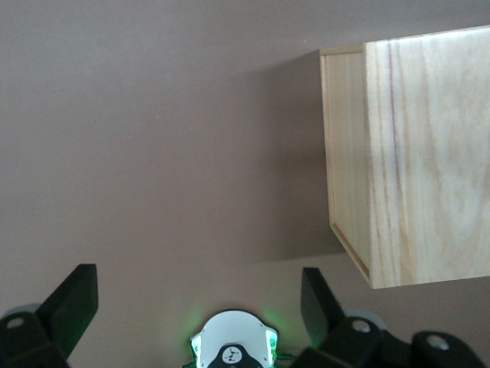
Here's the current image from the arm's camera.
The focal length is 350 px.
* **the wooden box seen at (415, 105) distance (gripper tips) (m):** 0.387
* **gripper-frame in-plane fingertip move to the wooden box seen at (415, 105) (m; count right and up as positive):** [0.250, 0.102]
